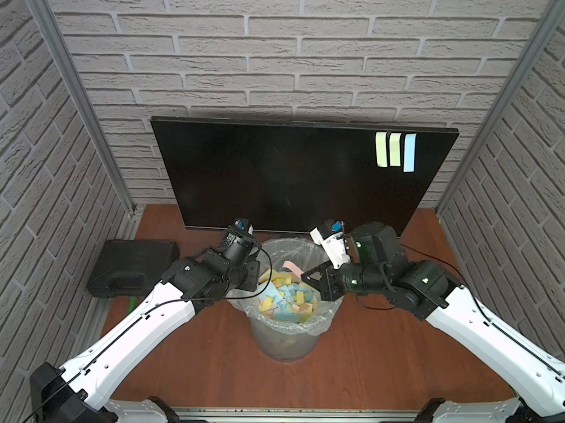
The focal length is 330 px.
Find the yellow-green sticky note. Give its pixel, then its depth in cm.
(395, 138), 65.1 cm
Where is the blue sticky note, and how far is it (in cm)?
(410, 138), 64.6 cm
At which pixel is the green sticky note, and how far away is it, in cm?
(381, 137), 64.9 cm
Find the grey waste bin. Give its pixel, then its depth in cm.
(276, 344), 77.0 cm
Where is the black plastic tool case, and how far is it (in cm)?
(118, 272), 95.9 cm
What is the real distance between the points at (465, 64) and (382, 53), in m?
0.23
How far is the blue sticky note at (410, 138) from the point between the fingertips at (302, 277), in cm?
35.5
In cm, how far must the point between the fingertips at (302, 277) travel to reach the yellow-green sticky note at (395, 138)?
34.1
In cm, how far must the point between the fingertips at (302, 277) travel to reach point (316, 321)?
9.7
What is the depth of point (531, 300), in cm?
83.3
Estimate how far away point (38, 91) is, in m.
0.77
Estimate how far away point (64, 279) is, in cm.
87.4
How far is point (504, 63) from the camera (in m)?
0.86
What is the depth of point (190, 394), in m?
0.82
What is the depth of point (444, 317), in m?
0.46
